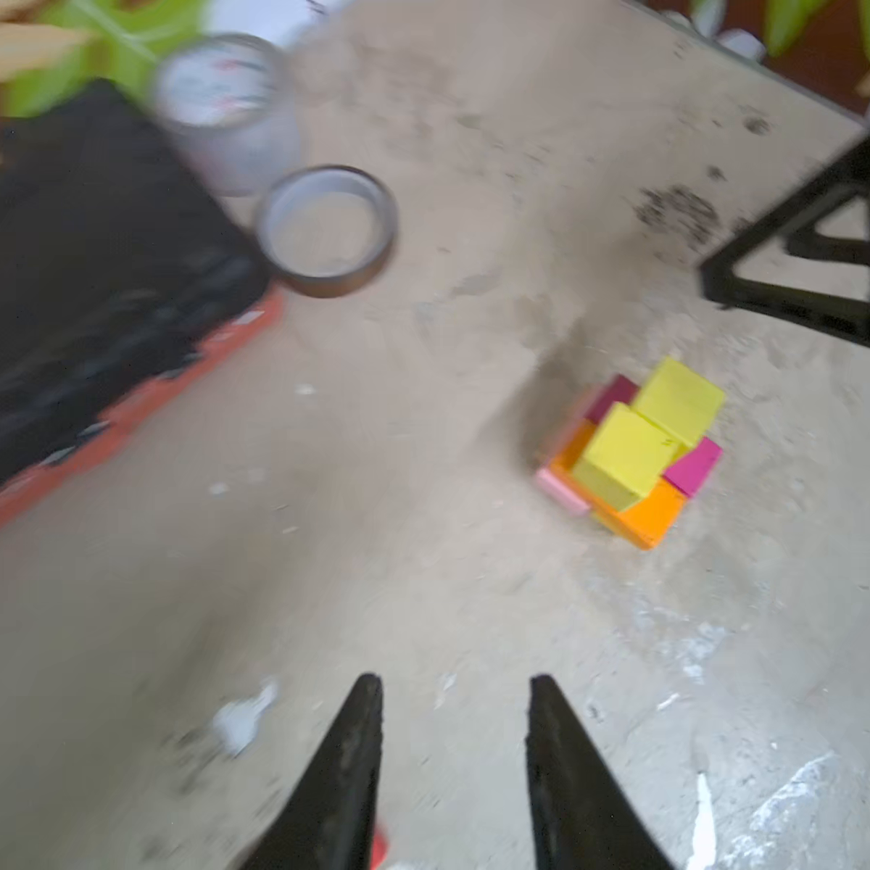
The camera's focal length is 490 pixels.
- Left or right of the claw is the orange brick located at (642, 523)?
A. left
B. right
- B
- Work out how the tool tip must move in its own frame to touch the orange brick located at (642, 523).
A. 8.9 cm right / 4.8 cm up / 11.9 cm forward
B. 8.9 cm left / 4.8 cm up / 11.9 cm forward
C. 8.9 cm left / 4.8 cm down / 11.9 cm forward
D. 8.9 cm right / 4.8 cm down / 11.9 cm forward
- D
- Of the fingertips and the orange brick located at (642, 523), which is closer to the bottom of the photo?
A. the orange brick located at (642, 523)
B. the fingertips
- B
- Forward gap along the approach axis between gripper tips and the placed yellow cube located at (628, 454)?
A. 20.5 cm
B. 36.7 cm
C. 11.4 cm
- C
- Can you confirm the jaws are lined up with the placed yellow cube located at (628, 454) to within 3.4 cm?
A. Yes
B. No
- B
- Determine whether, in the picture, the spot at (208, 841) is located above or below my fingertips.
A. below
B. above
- A
